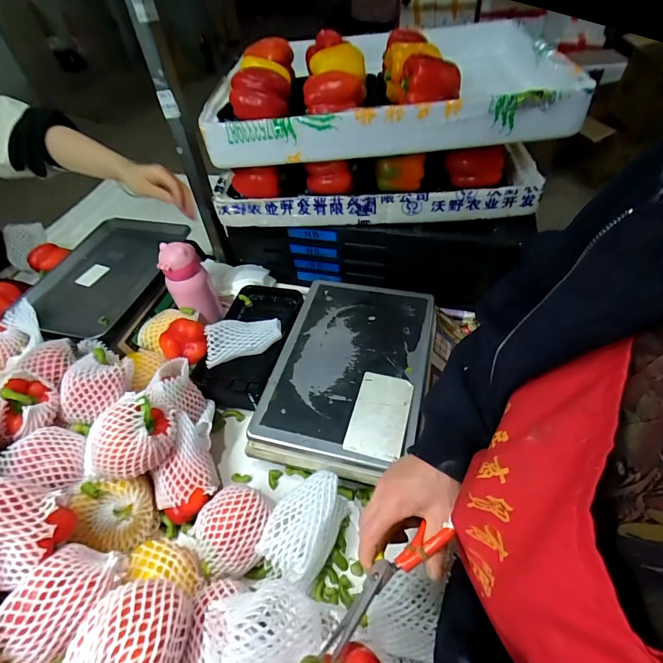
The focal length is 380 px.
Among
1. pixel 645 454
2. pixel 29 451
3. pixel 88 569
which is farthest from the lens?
pixel 29 451

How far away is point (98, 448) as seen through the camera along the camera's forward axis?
47.6 cm

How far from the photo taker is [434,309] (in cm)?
68.1

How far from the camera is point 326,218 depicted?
27.42 inches

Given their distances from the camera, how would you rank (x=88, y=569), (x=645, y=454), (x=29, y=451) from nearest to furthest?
1. (x=645, y=454)
2. (x=88, y=569)
3. (x=29, y=451)

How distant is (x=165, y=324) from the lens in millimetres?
692

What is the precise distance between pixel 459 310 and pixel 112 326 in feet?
2.134

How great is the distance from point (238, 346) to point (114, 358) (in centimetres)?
21.2

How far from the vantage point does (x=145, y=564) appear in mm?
430

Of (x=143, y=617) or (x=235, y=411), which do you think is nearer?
(x=143, y=617)

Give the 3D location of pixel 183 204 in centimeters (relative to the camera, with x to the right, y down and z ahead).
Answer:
(-25.9, -22.2, 65.6)

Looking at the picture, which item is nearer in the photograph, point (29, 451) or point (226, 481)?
point (29, 451)

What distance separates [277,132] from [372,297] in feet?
1.006

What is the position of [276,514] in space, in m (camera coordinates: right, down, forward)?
(-0.068, 0.227, 0.467)

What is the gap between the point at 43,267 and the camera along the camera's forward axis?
913mm

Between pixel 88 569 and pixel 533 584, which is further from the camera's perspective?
pixel 88 569

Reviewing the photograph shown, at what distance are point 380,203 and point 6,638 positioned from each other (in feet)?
2.342

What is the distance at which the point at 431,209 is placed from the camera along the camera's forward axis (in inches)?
26.27

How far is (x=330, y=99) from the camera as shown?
1.899 ft

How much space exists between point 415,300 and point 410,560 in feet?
1.381

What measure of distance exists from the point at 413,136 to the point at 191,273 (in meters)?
0.440

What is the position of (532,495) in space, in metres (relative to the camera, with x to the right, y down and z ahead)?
(0.138, 0.113, 0.258)

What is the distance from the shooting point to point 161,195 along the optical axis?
2.132 feet
